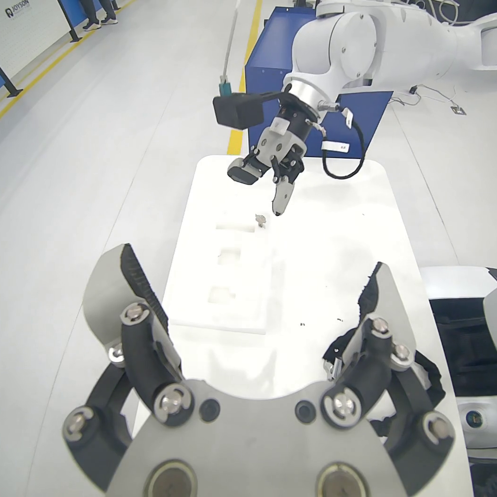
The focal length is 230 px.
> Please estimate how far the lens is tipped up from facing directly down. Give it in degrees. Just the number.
31
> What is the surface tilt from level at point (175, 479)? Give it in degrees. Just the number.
13
